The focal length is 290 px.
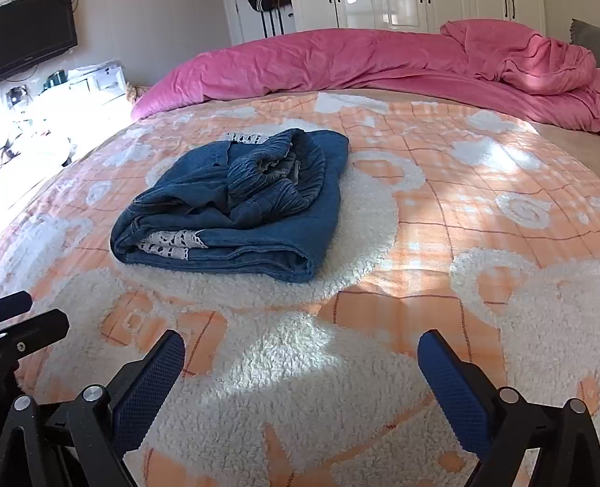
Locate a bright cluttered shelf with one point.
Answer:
[18,143]

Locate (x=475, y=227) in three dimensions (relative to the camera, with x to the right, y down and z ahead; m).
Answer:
(0.146, -0.015, 0.209)

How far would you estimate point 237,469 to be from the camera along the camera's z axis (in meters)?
0.099

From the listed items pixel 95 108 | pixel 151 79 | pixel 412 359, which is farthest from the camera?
pixel 151 79

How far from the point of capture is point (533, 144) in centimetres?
34.7

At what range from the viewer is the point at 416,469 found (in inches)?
3.43

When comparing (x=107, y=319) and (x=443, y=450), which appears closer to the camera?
(x=443, y=450)

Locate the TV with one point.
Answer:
(21,35)

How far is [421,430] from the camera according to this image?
101 mm

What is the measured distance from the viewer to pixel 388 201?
0.826ft

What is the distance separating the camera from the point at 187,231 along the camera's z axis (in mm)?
205

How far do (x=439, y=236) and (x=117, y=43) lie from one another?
244.7 centimetres

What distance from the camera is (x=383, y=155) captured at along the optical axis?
32.9cm

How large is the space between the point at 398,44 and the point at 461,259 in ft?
2.533

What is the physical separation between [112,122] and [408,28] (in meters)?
2.440

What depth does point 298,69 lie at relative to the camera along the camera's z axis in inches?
29.22

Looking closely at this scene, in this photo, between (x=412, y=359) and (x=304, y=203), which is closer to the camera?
(x=412, y=359)

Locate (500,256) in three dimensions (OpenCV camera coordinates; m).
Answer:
(0.150, 0.008, 0.178)

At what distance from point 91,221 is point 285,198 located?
280 millimetres

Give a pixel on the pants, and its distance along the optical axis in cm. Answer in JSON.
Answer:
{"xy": [242, 204], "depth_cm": 20.9}
